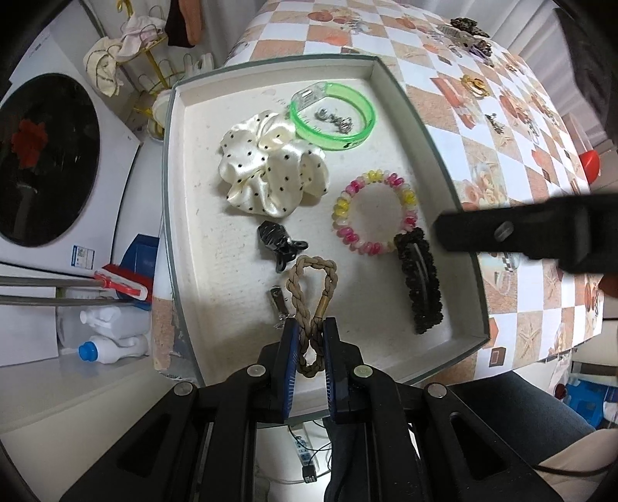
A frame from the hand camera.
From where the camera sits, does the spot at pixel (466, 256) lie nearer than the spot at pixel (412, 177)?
Yes
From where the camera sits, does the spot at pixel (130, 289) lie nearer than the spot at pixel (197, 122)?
No
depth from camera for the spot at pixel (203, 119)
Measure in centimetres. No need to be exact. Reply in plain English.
18 cm, roughly.
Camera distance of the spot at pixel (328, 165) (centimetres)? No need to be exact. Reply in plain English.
About 18 cm from the camera.
